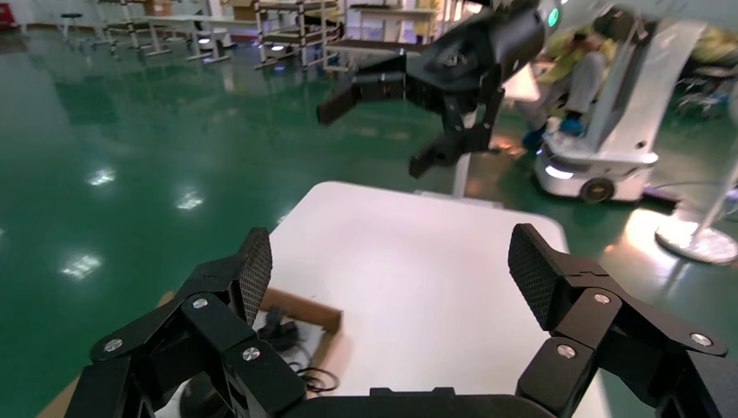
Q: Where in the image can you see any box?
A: (x=300, y=309)
